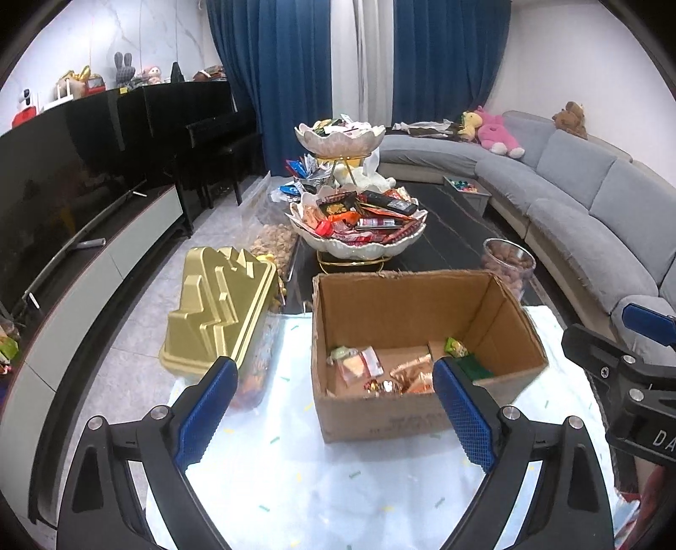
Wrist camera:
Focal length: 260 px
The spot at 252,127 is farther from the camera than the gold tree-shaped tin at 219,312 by 177 cm.
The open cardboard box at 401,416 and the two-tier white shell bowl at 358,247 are 28 cm apart.
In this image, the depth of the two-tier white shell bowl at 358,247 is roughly 42 cm.
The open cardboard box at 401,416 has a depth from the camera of 22 cm.
